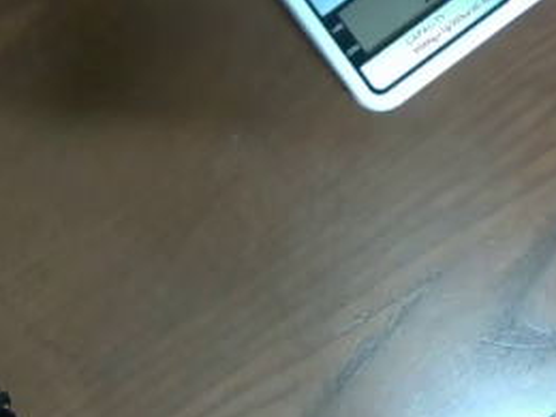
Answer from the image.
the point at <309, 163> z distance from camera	28.6 cm.
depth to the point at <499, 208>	28.2 cm.
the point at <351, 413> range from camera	28.5 cm.
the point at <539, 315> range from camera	28.1 cm.
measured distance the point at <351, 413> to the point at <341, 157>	10.5 cm.
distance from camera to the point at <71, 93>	29.2 cm.
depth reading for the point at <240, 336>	28.8 cm.
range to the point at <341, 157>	28.6 cm.
